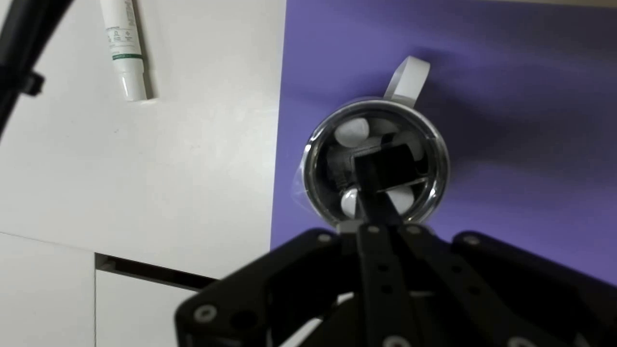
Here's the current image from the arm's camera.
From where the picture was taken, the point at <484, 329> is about 74 mm away.
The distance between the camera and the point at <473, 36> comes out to 273 mm.
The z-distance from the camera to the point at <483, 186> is 301 mm.
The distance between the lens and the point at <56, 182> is 353 mm.
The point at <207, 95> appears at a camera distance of 312 mm.
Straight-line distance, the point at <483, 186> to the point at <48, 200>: 418 mm.
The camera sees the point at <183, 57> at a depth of 307 mm.
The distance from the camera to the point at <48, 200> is 360 mm.
